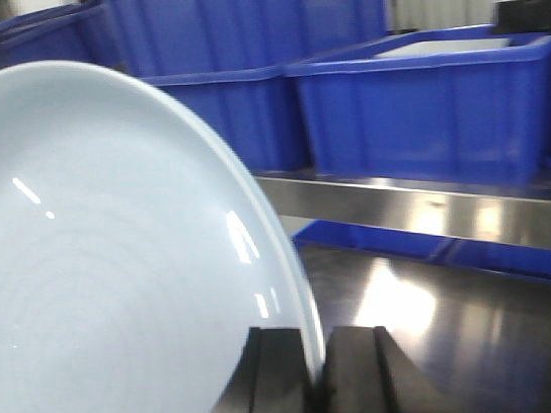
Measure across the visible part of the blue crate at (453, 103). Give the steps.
Actual span ~ 32.9 cm
Endpoints: (301, 97), (547, 107)
Span in pixels = sqrt((547 - 301)**2 + (107 - 97)**2) = 246 px
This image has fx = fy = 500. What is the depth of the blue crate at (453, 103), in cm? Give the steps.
Depth = focal length * actual span / span in pixels = 500 * 32.9 / 246 = 66.9 cm
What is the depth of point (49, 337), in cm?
16.6
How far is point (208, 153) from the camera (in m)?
0.141
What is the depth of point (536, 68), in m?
0.580
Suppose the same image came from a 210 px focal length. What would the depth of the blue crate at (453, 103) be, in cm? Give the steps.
Depth = focal length * actual span / span in pixels = 210 * 32.9 / 246 = 28.1 cm
